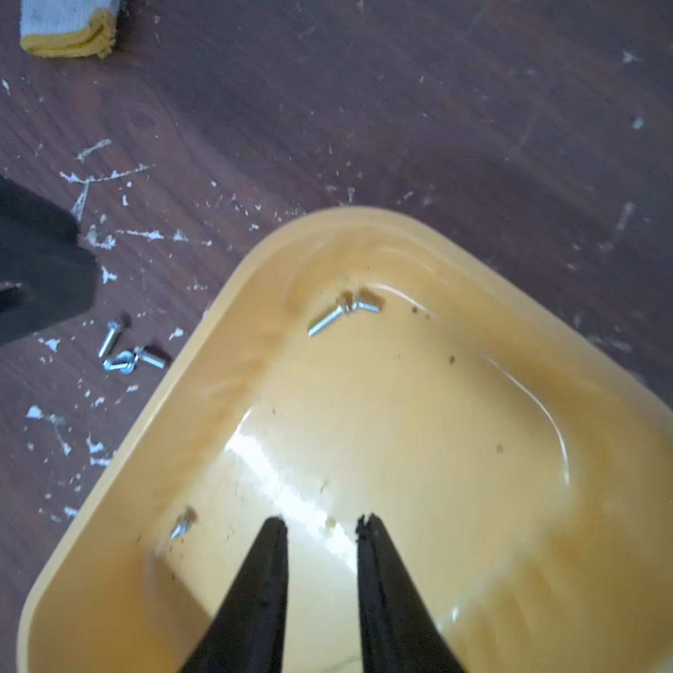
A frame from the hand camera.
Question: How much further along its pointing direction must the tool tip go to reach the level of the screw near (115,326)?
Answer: 12.9 centimetres

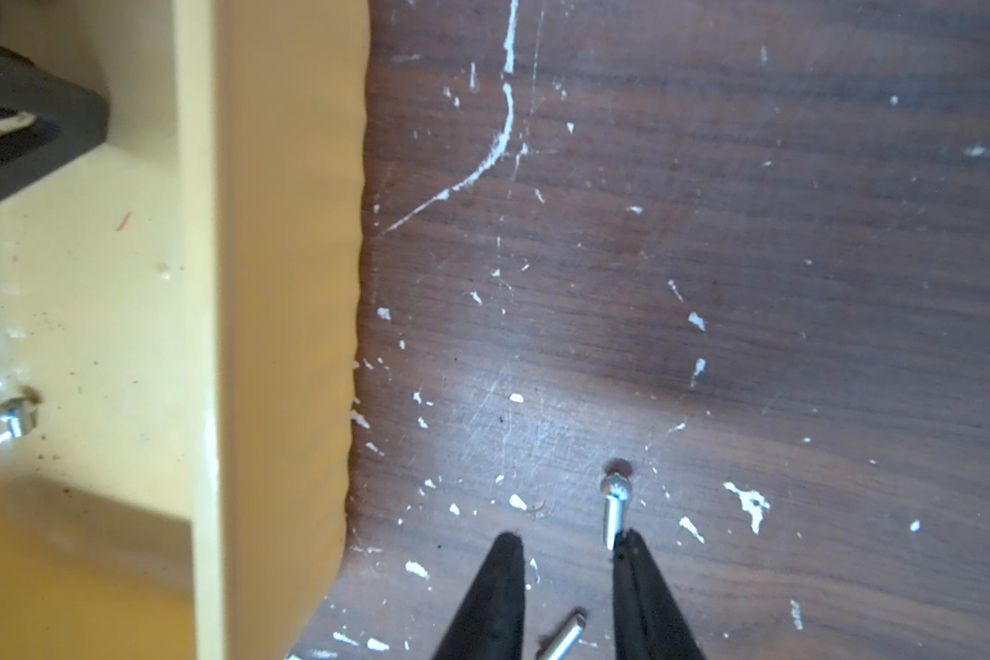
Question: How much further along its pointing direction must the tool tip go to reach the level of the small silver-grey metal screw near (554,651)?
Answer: 2.8 centimetres

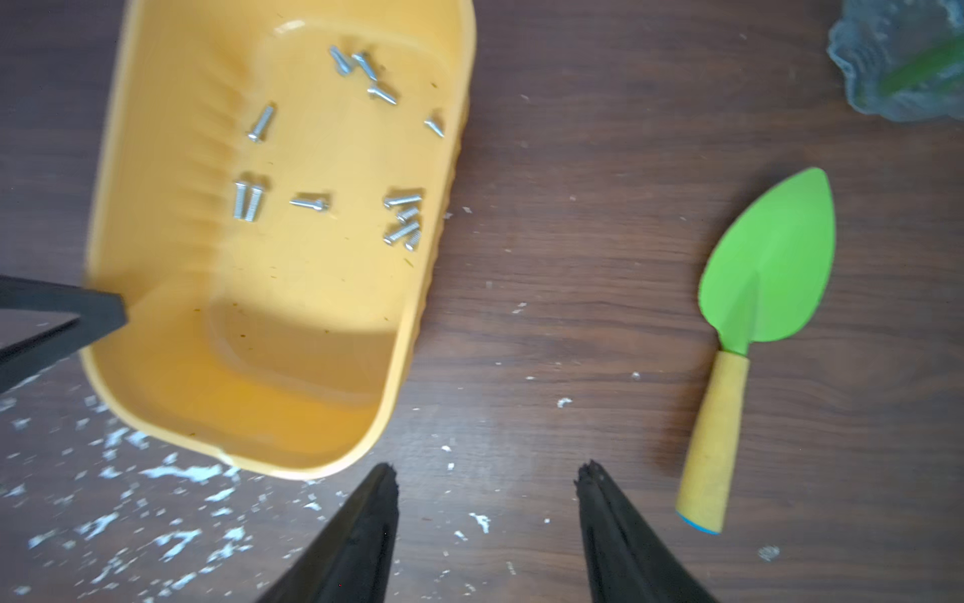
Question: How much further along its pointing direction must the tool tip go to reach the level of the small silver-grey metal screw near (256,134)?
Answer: 18.5 centimetres

